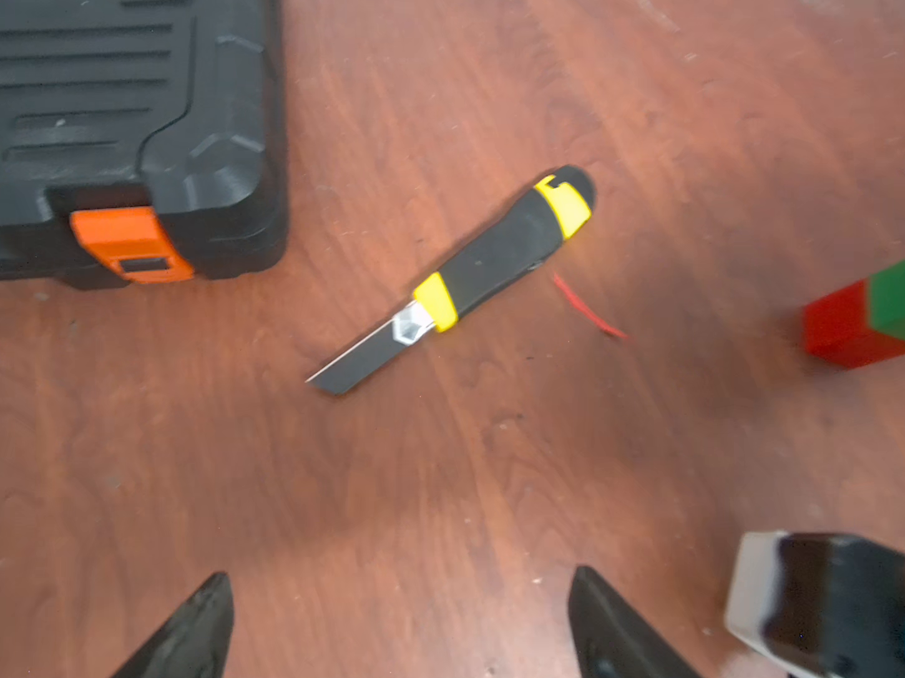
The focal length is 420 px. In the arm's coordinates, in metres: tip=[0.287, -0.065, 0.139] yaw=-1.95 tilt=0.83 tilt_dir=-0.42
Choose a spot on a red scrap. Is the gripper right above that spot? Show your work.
Red scrap: at (608, 328)
Spot straight below the gripper: (396, 543)
Error right in the image ≈ 0.129 m
Error up in the image ≈ 0.112 m
Image right, in the arm's axes = (cos(yaw), sin(yaw)) = (cos(-1.95), sin(-1.95)) = (-0.370, -0.929)
Image up, in the arm's axes = (-sin(yaw), cos(yaw)) = (0.929, -0.370)
Move = error right · image right + error up · image up = 0.129 · (-0.370, -0.929) + 0.112 · (0.929, -0.370) = (0.056, -0.161) m
Target = tip + move = (0.287, -0.065) + (0.056, -0.161) = (0.343, -0.226) m
Distance to move = √(0.056² + (-0.161)²) = 0.170 m
Lined up (within 0.02 m)? 0.170 ≥ 0.02, so no
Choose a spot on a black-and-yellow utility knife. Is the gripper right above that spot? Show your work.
Black-and-yellow utility knife: at (549, 211)
Spot straight below the gripper: (396, 543)
Error right in the image ≈ 0.095 m
Error up in the image ≈ 0.177 m
Image right, in the arm's axes = (cos(yaw), sin(yaw)) = (cos(-1.95), sin(-1.95)) = (-0.370, -0.929)
Image up, in the arm's axes = (-sin(yaw), cos(yaw)) = (0.929, -0.370)
Move = error right · image right + error up · image up = 0.095 · (-0.370, -0.929) + 0.177 · (0.929, -0.370) = (0.129, -0.154) m
Target = tip + move = (0.287, -0.065) + (0.129, -0.154) = (0.416, -0.219) m
Distance to move = √(0.129² + (-0.154)²) = 0.201 m
Lined up (within 0.02 m)? 0.201 ≥ 0.02, so no
